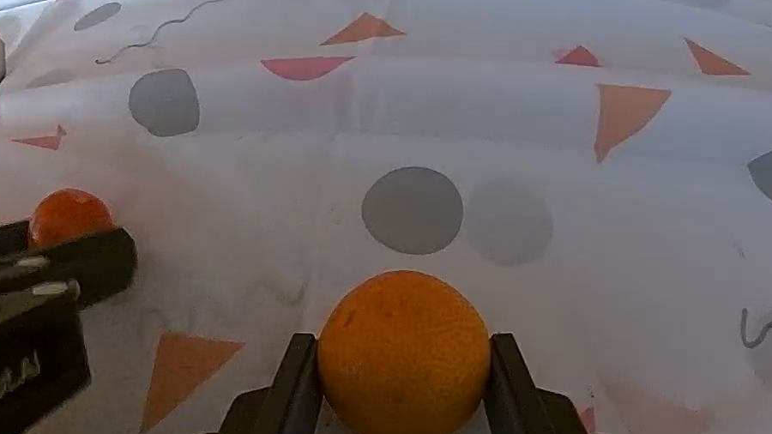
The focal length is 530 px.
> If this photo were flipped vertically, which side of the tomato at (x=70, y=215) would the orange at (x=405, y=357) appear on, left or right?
Right.
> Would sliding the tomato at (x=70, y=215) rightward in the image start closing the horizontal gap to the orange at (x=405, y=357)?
Yes.
